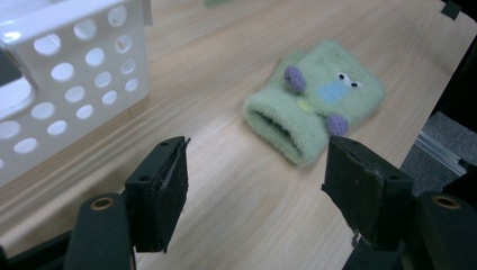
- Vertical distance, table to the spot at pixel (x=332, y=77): 1.8 cm
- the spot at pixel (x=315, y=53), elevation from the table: 2.2 cm
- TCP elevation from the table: 4.4 cm
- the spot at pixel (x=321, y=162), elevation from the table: 0.0 cm
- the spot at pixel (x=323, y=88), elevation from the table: 1.8 cm
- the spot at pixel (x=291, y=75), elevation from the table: 2.6 cm
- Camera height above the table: 14.2 cm
